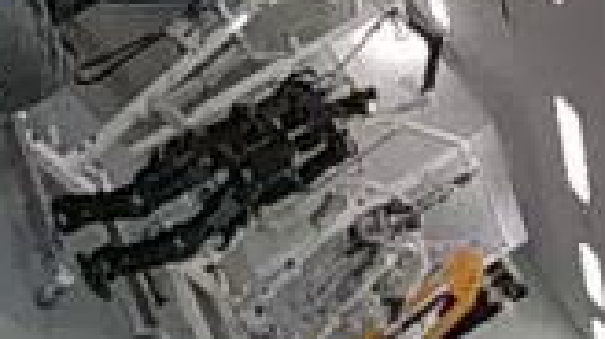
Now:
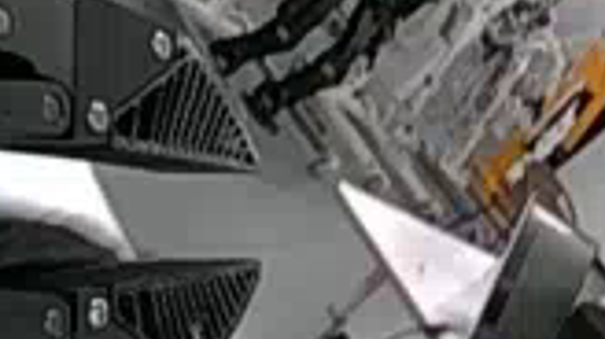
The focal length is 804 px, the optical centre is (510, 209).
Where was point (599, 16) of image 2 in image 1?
[471, 225]
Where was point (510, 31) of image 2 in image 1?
[378, 229]
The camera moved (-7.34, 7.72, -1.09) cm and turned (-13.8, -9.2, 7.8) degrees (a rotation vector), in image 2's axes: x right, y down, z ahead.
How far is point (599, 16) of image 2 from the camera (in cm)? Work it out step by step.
Match in image 1: (471, 225)
Lens distortion: small
With the camera's turn undone = (471, 225) rotated by (13.8, 9.2, -7.8) degrees = (590, 25)
Disparity in x = 590 − 599 = -9 px, too small to triangulate
Depth ≈ 678.1 cm
